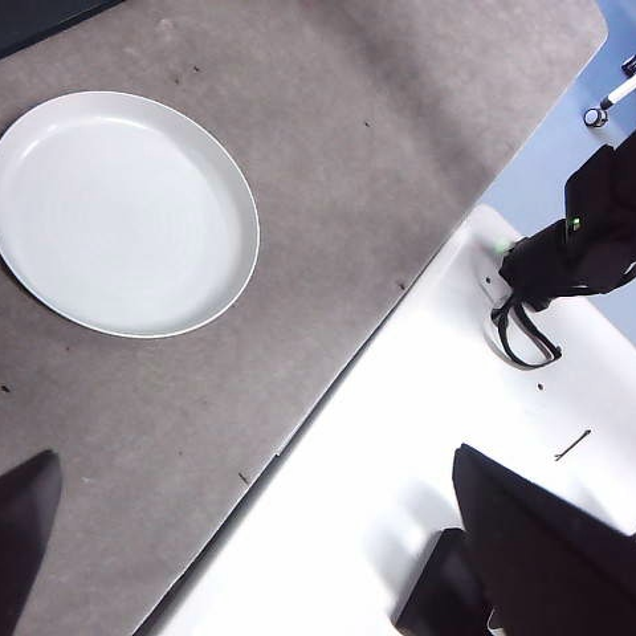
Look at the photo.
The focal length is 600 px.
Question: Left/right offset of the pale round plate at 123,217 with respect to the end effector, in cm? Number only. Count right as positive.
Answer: -9.6

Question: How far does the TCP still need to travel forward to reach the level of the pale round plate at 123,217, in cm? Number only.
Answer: 31.6

